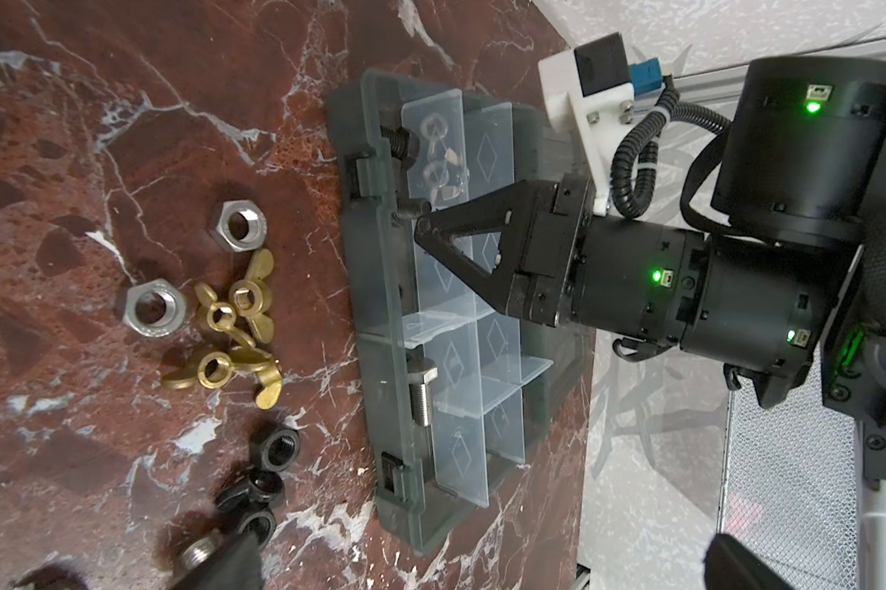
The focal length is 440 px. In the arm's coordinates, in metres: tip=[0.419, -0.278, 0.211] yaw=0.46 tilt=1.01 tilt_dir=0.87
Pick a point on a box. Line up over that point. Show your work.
Box: at (363, 299)
Spot straight below the gripper: (126, 398)
Gap right in the picture ~ 0.122 m
Gap up in the picture ~ 0.034 m
Picture right, in the arm's axes = (cos(yaw), sin(yaw)) = (cos(0.46), sin(0.46)) = (0.896, 0.444)
Picture up, in the arm's axes = (-sin(yaw), cos(yaw)) = (-0.444, 0.896)
Move = gap right * picture right + gap up * picture up = 0.122 * (0.896, 0.444) + 0.034 * (-0.444, 0.896) = (0.094, 0.085) m
Goal = tip + move = (0.419, -0.278) + (0.094, 0.085) = (0.513, -0.193) m
Distance to move = sqrt(0.094**2 + 0.085**2) = 0.127 m
Already lined up (within 0.02 m)? 0.127 >= 0.02, so no
